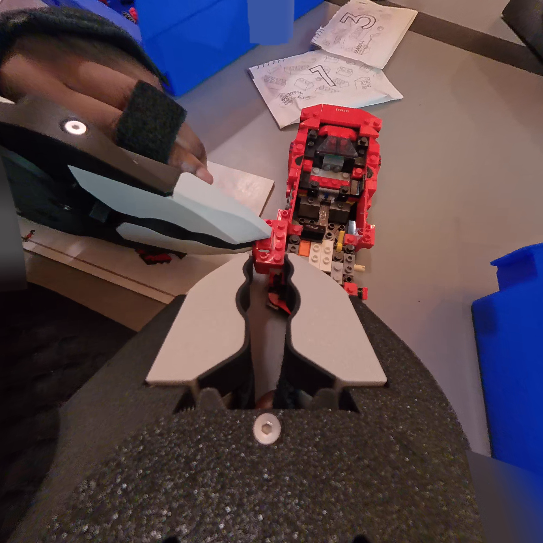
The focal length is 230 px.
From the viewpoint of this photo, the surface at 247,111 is 22.6 cm away.
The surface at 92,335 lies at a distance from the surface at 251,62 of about 30.5 cm.
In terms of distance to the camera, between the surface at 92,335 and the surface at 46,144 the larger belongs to the surface at 92,335.
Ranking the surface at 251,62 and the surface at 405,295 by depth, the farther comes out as the surface at 251,62.
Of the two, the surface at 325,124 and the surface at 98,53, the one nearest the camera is the surface at 98,53.
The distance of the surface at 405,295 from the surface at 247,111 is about 22.3 cm.
